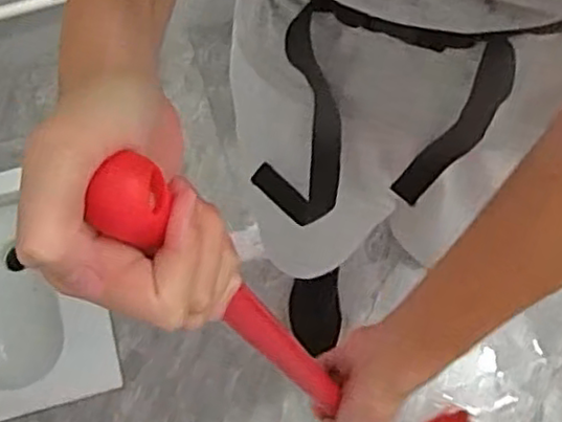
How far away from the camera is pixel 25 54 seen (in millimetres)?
1396

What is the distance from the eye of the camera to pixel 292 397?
1380mm

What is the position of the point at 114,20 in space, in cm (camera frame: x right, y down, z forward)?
(-7.0, -8.0, 28.9)

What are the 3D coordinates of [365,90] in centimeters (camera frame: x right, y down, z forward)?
(6.2, -8.9, 51.7)

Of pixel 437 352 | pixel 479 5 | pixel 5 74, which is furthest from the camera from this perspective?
pixel 5 74

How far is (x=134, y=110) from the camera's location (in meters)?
0.260

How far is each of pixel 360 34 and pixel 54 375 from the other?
3.685 feet

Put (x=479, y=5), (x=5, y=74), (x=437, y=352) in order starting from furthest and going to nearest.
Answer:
(x=5, y=74)
(x=437, y=352)
(x=479, y=5)

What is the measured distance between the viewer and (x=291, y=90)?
538 millimetres

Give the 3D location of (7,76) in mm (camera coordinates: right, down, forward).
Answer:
(-642, -315, 1590)

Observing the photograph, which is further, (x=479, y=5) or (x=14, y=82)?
(x=14, y=82)

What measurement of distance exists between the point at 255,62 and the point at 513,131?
201 millimetres

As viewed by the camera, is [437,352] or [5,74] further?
[5,74]

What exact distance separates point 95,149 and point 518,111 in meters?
0.360

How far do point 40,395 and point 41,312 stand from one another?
1.006ft

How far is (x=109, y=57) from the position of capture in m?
0.274

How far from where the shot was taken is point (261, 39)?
533 millimetres

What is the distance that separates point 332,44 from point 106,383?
3.556 feet

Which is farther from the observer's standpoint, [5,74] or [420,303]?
[5,74]

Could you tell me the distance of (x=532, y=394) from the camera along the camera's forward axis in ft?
4.596

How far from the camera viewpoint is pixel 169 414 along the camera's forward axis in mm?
1357

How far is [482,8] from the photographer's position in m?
0.404

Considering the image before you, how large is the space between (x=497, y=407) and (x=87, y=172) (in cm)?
131.7
